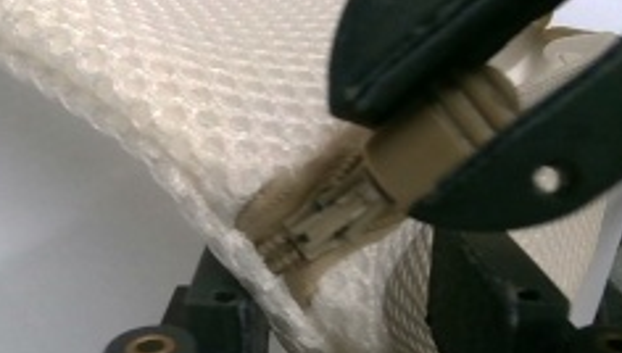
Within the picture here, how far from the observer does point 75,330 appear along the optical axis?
11.3cm

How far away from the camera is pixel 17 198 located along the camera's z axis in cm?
12.3

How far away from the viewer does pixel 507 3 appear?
56mm

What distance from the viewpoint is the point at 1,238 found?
0.116 m

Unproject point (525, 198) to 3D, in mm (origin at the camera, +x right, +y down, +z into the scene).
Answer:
(20, 2, 53)

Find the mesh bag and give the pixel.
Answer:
(169, 51)

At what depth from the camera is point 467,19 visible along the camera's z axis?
0.055m

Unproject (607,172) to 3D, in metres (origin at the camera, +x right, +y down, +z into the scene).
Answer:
(0.026, 0.000, 0.051)

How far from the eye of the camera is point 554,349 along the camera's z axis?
6.8cm

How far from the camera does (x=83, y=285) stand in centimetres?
11.9

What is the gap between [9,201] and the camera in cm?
12.2
